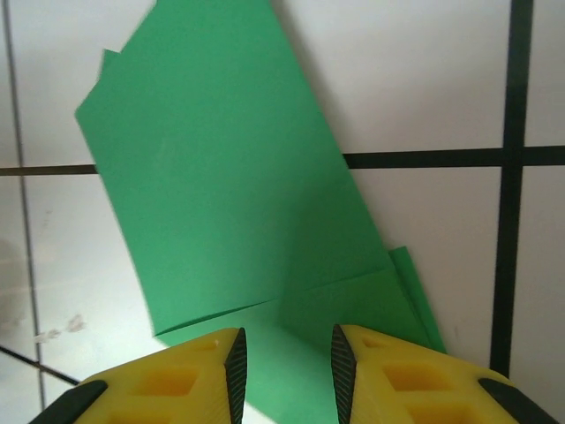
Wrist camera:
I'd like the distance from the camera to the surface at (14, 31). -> Around 158 millimetres.
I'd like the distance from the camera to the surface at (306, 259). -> Around 99 millimetres.
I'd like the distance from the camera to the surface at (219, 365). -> Around 69 millimetres.
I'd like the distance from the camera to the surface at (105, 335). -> Around 149 millimetres.
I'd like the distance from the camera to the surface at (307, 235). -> Around 98 millimetres.
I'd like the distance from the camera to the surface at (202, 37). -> Around 108 millimetres.
